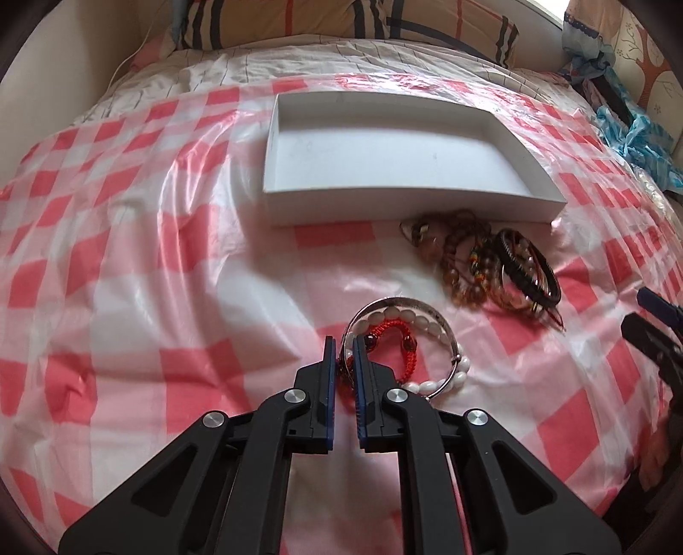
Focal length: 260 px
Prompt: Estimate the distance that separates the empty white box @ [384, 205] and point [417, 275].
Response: about 5.4 cm

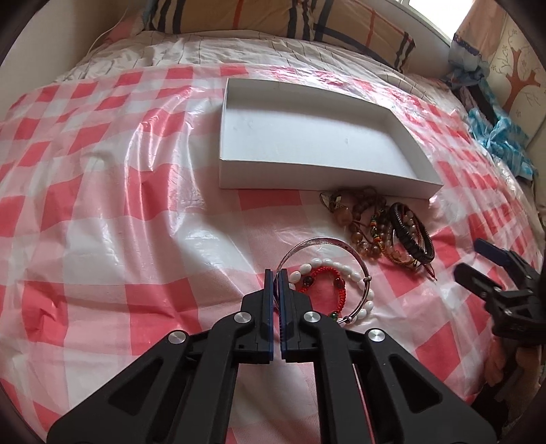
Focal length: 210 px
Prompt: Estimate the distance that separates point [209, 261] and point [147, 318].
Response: about 6.2 cm

